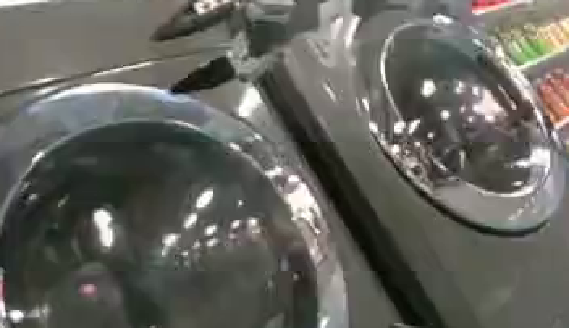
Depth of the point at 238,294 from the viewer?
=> 72.8 centimetres
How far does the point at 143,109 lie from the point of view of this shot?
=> 70.6 centimetres
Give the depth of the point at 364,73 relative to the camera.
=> 106.9 centimetres
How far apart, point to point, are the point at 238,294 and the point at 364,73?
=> 53.9 centimetres
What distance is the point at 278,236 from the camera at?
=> 76.2 centimetres
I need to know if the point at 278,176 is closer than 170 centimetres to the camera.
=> Yes
